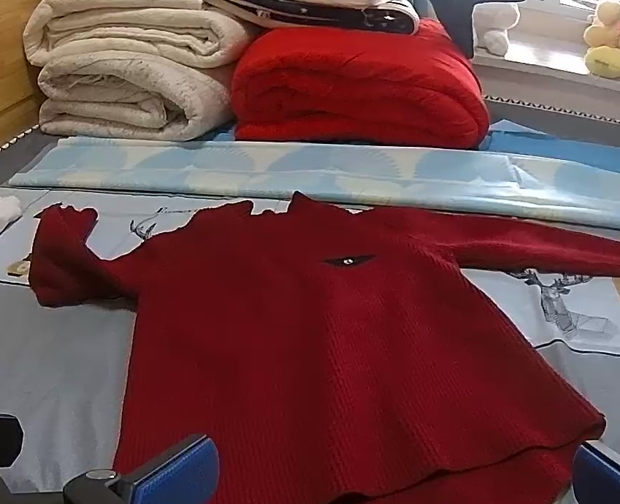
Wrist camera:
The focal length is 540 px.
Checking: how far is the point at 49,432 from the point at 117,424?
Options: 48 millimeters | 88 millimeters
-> 88 millimeters
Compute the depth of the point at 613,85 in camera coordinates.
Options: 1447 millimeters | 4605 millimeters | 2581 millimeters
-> 1447 millimeters
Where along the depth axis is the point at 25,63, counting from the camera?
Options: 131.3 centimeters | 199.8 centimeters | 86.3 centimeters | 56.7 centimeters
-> 131.3 centimeters
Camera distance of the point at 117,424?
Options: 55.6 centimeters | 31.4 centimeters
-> 55.6 centimeters
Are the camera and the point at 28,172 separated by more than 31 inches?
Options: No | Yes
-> Yes
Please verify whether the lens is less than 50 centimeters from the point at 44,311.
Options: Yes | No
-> No
